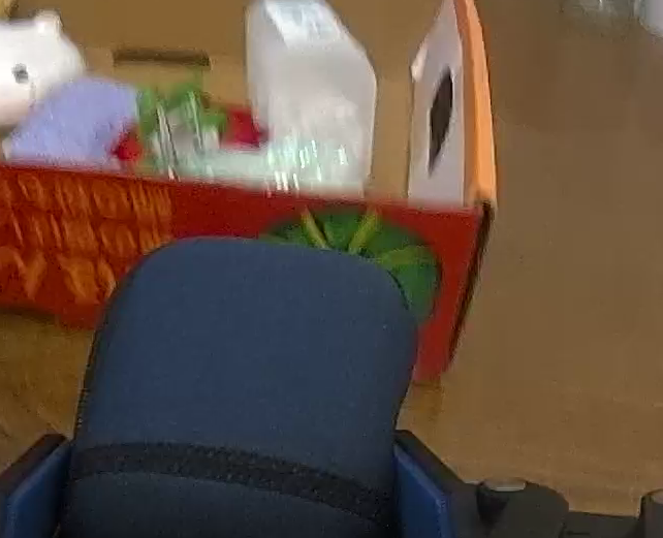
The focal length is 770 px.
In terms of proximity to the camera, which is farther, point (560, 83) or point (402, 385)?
point (560, 83)

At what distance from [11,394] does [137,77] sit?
23.5 centimetres

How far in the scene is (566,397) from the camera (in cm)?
25.2

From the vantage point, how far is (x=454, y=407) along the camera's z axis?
247 millimetres

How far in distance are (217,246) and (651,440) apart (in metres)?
0.166

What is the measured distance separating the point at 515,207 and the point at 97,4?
262 millimetres

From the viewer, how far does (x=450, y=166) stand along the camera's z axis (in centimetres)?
25.9

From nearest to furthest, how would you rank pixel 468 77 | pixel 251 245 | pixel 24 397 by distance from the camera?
pixel 251 245 < pixel 24 397 < pixel 468 77

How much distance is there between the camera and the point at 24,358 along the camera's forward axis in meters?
0.246

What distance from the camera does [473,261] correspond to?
0.218 metres

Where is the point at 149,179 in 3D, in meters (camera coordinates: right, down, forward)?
(-0.051, -0.025, 0.209)

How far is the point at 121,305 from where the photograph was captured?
0.151m

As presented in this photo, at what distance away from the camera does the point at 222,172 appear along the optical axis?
0.823ft

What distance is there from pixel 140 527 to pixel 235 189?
4.46 inches

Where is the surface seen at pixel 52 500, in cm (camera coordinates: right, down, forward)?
(-4.5, 3.8, 11.7)

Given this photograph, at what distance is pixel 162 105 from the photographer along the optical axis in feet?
0.980

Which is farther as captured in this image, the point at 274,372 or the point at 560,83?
the point at 560,83

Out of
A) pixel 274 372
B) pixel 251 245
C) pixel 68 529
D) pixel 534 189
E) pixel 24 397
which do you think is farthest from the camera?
pixel 534 189

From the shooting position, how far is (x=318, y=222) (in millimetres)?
213

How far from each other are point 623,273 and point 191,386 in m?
0.230

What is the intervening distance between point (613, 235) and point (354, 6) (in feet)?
0.604

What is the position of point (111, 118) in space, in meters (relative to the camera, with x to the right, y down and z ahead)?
(-0.098, -0.068, 0.331)

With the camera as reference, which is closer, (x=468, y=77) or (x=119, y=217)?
(x=119, y=217)
